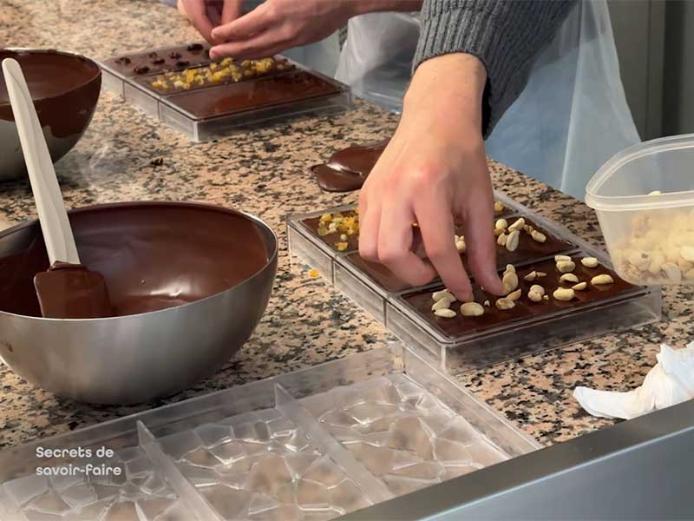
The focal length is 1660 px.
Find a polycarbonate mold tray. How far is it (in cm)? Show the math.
Pixel: (487, 338)
Edges: (290, 249), (657, 319)
Span in the image = sqrt((657 - 290)^2 + (319 - 249)^2) = 374 px
Physical span ≈ 29.0 cm
Depth = focal length * physical span / span in the image = 1660 * 29.0 / 374 = 128.7 cm
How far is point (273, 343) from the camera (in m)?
1.311
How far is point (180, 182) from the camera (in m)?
1.642
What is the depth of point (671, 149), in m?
1.222
